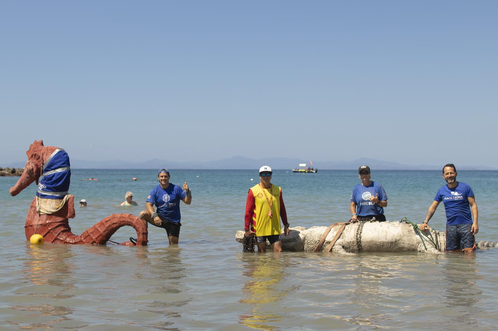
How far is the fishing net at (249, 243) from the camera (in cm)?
896.1
